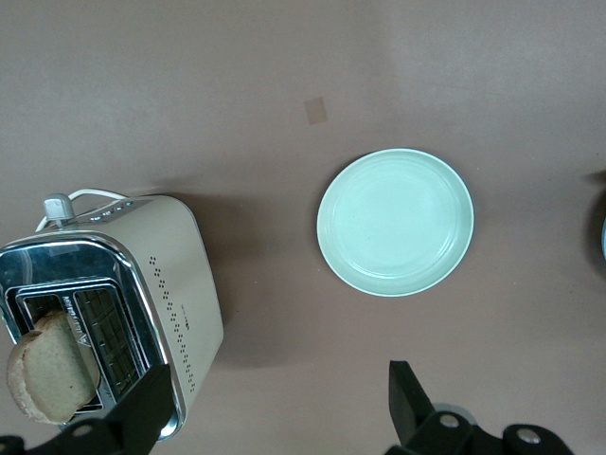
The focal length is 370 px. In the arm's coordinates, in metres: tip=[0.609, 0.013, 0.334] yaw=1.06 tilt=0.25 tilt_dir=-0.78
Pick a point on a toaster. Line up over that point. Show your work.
Toaster: at (162, 285)
Going straight down, the gripper lands at: (315, 195)
Gap right in the picture ≈ -0.152 m
Gap up in the picture ≈ -0.059 m
Picture right, in the arm's axes = (cos(yaw), sin(yaw)) = (cos(1.06), sin(1.06)) = (0.489, 0.872)
Picture up, in the arm's axes = (-sin(yaw), cos(yaw)) = (-0.872, 0.489)
Move = gap right · picture right + gap up · picture up = -0.152 · (0.489, 0.872) + (-0.059) · (-0.872, 0.489) = (-0.023, -0.161) m
Target = tip + move = (0.609, 0.013) + (-0.023, -0.161) = (0.586, -0.148) m
Distance to move = √((-0.023)² + (-0.161)²) = 0.163 m
Lined up before moving (within 0.02 m)? 0.163 ≥ 0.02, so no
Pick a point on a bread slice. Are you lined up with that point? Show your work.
Bread slice: at (48, 370)
Going straight down, the gripper lands at: (315, 195)
Gap right in the picture ≈ -0.249 m
Gap up in the picture ≈ -0.121 m
Picture right, in the arm's axes = (cos(yaw), sin(yaw)) = (cos(1.06), sin(1.06)) = (0.489, 0.872)
Picture up, in the arm's axes = (-sin(yaw), cos(yaw)) = (-0.872, 0.489)
Move = gap right · picture right + gap up · picture up = -0.249 · (0.489, 0.872) + (-0.121) · (-0.872, 0.489) = (-0.016, -0.276) m
Target = tip + move = (0.609, 0.013) + (-0.016, -0.276) = (0.593, -0.263) m
Distance to move = √((-0.016)² + (-0.276)²) = 0.276 m
Lined up (within 0.02 m)? 0.276 ≥ 0.02, so no
